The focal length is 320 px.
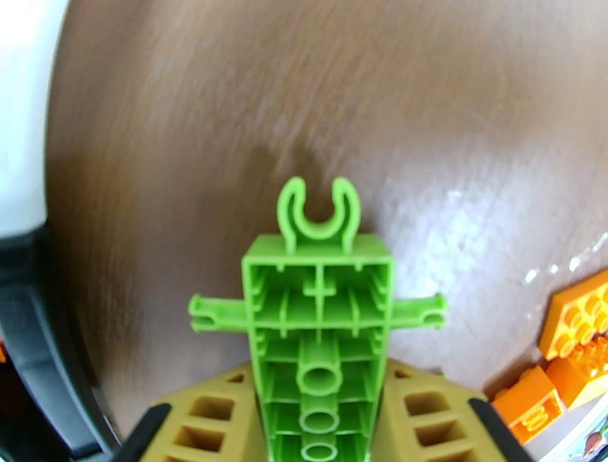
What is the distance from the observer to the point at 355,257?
0.06 metres

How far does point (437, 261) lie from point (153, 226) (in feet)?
0.28

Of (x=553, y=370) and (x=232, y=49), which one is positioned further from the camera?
(x=553, y=370)

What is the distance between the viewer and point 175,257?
0.09 meters

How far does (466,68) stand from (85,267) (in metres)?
0.13

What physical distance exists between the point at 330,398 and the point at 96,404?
0.354 feet

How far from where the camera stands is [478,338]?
0.333 feet

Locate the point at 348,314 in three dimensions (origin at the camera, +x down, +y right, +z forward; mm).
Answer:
(19, 8, 64)

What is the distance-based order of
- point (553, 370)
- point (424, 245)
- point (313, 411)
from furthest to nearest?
1. point (553, 370)
2. point (424, 245)
3. point (313, 411)

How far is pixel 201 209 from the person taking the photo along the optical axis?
0.268 feet

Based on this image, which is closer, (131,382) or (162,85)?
(162,85)

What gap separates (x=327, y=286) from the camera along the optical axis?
63 millimetres

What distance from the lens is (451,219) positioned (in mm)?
85

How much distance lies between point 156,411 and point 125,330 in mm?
53

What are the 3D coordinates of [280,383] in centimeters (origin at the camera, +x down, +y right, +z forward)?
(4.0, -0.7, 7.1)

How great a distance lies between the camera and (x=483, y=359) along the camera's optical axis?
0.11m

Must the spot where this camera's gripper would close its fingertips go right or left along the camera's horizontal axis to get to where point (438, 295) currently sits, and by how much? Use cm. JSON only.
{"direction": "right", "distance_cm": 2.8}

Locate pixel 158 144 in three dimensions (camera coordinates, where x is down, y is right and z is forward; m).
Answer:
(-0.020, -0.040, 0.075)

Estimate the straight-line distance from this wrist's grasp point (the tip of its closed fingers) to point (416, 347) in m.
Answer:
0.04

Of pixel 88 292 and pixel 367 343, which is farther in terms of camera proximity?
pixel 88 292

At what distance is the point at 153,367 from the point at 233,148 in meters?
0.09

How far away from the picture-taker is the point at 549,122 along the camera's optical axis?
0.248 feet

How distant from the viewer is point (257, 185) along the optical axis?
80 mm

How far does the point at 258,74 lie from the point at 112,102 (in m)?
0.04

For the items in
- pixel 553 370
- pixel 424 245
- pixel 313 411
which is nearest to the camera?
pixel 313 411

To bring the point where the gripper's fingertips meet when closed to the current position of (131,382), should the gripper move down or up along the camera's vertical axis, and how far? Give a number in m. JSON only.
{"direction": "down", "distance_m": 0.020}

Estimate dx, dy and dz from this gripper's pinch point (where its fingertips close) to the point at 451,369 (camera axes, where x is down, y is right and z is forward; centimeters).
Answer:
(1.0, 5.4, 1.6)
